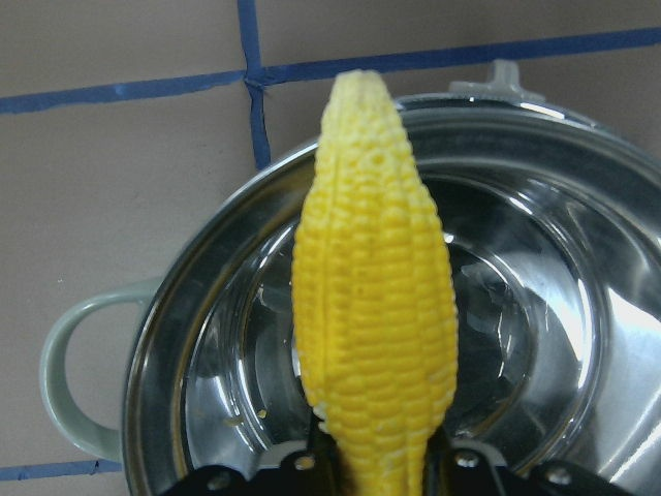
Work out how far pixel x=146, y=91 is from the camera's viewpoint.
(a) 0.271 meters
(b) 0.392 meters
a

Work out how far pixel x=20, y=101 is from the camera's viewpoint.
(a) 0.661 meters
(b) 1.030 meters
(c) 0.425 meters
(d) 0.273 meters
d

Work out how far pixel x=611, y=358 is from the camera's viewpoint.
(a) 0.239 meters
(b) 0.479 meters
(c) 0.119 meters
a

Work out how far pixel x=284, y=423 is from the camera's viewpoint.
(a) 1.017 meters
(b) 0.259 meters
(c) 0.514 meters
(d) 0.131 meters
b

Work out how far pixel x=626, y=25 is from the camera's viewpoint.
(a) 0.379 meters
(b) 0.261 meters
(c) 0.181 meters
b

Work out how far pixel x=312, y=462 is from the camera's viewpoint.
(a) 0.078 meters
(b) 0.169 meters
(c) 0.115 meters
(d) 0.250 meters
c

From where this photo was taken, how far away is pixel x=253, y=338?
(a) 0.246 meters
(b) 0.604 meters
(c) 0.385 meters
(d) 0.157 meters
a

